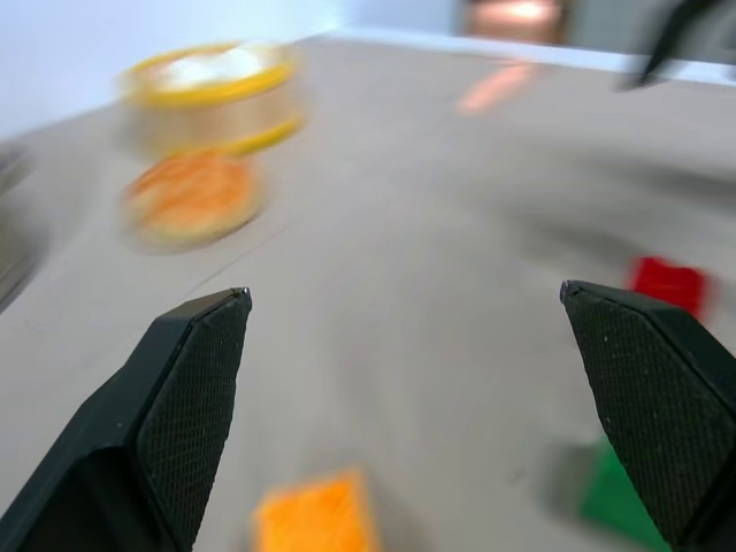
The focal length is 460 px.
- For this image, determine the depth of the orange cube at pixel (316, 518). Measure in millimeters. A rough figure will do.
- 135 mm
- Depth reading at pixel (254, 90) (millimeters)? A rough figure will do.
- 414 mm
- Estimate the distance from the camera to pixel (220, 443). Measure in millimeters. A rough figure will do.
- 80 mm
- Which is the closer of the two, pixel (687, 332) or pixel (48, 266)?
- pixel (687, 332)
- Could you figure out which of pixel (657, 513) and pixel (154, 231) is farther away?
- pixel (154, 231)
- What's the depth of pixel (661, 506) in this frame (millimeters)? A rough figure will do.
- 68 mm
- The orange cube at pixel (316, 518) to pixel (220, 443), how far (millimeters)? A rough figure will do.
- 71 mm
